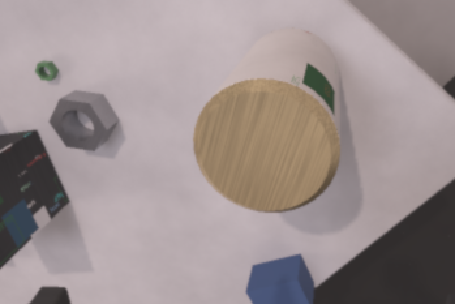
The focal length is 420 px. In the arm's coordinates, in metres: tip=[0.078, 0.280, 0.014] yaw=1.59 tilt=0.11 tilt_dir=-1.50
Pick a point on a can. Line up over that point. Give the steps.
Can: at (274, 124)
Spot straight below the gripper: (292, 142)
Offset right in the picture: about -0.008 m
Offset up in the picture: about 0.008 m
Picture right, in the arm's axes = (cos(yaw), sin(yaw)) = (cos(1.59), sin(1.59)) = (-0.019, 1.000)
Picture up, in the arm's axes = (-sin(yaw), cos(yaw)) = (-1.000, -0.019)
Move = offset right * picture right + offset up * picture up = -0.008 * (-0.019, 1.000) + 0.008 * (-1.000, -0.019) = (-0.008, -0.008) m
Goal = tip + move = (0.078, 0.280) + (-0.008, -0.008) = (0.070, 0.272) m
Distance to move = sqrt((-0.008)^2 + (-0.008)^2) = 0.011 m
Already lined up (within 0.02 m)? 0.011 < 0.02, so yes
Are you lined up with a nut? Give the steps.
Nut: at (73, 124)
Spot straight below the gripper: (292, 142)
Offset right in the picture: about -0.177 m
Offset up in the picture: about -0.052 m (measured parallel to the ground, though from here the point appears above the landing spot)
Picture right, in the arm's axes = (cos(yaw), sin(yaw)) = (cos(1.59), sin(1.59)) = (-0.019, 1.000)
Picture up, in the arm's axes = (-sin(yaw), cos(yaw)) = (-1.000, -0.019)
Move = offset right * picture right + offset up * picture up = -0.177 * (-0.019, 1.000) + (-0.052) * (-1.000, -0.019) = (0.055, -0.176) m
Goal = tip + move = (0.078, 0.280) + (0.055, -0.176) = (0.133, 0.104) m
Distance to move = sqrt(0.055^2 + (-0.176)^2) = 0.184 m
Lined up (within 0.02 m)? 0.184 >= 0.02, so no
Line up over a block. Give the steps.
Block: at (280, 287)
Spot straight below the gripper: (292, 142)
Offset right in the picture: about -0.013 m
Offset up in the picture: about -0.172 m
Picture right, in the arm's axes = (cos(yaw), sin(yaw)) = (cos(1.59), sin(1.59)) = (-0.019, 1.000)
Picture up, in the arm's axes = (-sin(yaw), cos(yaw)) = (-1.000, -0.019)
Move = offset right * picture right + offset up * picture up = -0.013 * (-0.019, 1.000) + (-0.172) * (-1.000, -0.019) = (0.172, -0.010) m
Goal = tip + move = (0.078, 0.280) + (0.172, -0.010) = (0.250, 0.270) m
Distance to move = sqrt(0.172^2 + (-0.010)^2) = 0.172 m
Already lined up (within 0.02 m)? 0.172 >= 0.02, so no
